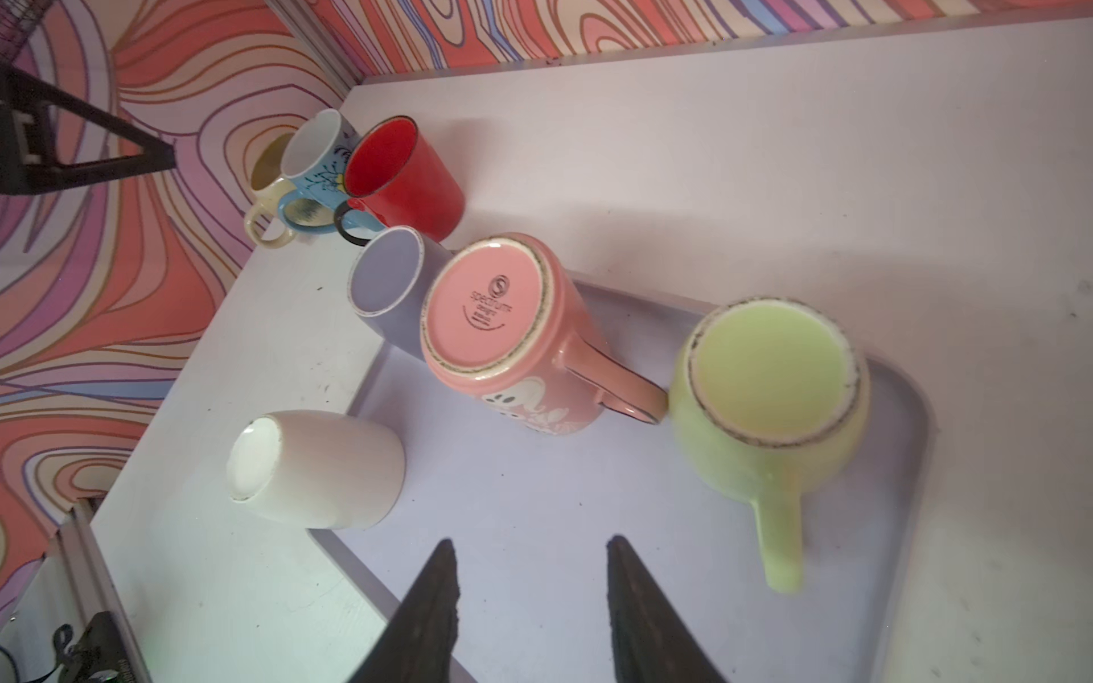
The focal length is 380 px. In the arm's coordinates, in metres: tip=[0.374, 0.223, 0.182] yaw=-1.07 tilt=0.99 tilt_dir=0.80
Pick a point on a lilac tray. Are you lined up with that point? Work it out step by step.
Lilac tray: pixel (529, 496)
Where the gripper would land if lowered straight down: (632, 547)
Offset right in the picture ≈ -0.068 m
Offset up in the picture ≈ 0.030 m
Picture right, in the arm's axes = (cos(yaw), sin(yaw)) = (cos(-1.07), sin(-1.07)) = (0.480, -0.877)
Picture up, in the arm's axes = (-sin(yaw), cos(yaw)) = (0.877, 0.480)
Move = offset right × picture right + offset up × picture up = -0.068 × (0.480, -0.877) + 0.030 × (0.877, 0.480) = (-0.006, 0.074) m
Target = tip + move = (0.374, 0.223) + (-0.006, 0.074) = (0.368, 0.297) m
Length of the move = √((-0.006)² + 0.074²) = 0.074 m
Lined up (within 0.02 m)? 0.074 ≥ 0.02, so no
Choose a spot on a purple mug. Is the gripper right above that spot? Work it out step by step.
Purple mug: pixel (400, 262)
Where the gripper would land if lowered straight down: (632, 547)
Offset right in the picture ≈ -0.133 m
Offset up in the picture ≈ 0.180 m
Picture right, in the arm's axes = (cos(yaw), sin(yaw)) = (cos(-1.07), sin(-1.07)) = (0.480, -0.877)
Picture up, in the arm's axes = (-sin(yaw), cos(yaw)) = (0.877, 0.480)
Move = offset right × picture right + offset up × picture up = -0.133 × (0.480, -0.877) + 0.180 × (0.877, 0.480) = (0.094, 0.203) m
Target = tip + move = (0.374, 0.223) + (0.094, 0.203) = (0.468, 0.426) m
Length of the move = √(0.094² + 0.203²) = 0.224 m
Lined up (within 0.02 m)? 0.224 ≥ 0.02, so no
